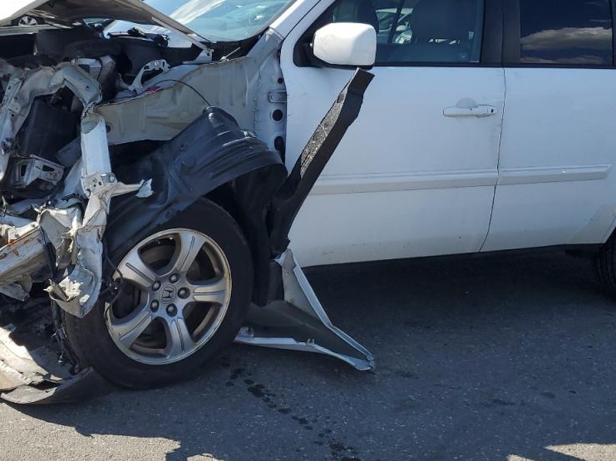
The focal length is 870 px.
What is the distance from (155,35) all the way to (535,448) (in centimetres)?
257

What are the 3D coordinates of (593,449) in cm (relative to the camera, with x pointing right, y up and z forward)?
(118, -91, 373)

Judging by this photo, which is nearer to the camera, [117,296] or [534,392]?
[117,296]

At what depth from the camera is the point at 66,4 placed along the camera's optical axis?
3809mm

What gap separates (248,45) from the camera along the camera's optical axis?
12.8 ft

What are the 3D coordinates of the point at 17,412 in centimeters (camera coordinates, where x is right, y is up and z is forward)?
(-119, -74, 355)

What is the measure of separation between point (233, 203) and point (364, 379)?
41.5 inches

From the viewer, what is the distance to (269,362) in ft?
13.8

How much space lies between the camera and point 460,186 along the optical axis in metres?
4.48

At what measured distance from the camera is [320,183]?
4.04 meters

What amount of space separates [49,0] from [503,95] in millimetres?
2291

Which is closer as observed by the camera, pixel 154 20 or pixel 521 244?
pixel 154 20

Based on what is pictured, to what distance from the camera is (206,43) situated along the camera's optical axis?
3906mm

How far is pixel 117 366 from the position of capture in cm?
362

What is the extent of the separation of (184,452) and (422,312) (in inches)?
82.4

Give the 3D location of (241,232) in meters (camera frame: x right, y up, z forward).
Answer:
(-0.29, -0.01, 3.81)

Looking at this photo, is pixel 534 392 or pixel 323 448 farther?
pixel 534 392

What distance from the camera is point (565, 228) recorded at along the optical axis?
5013 mm

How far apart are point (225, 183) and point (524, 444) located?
1655 mm

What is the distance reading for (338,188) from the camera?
4.10 metres

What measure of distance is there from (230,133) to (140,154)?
0.44m
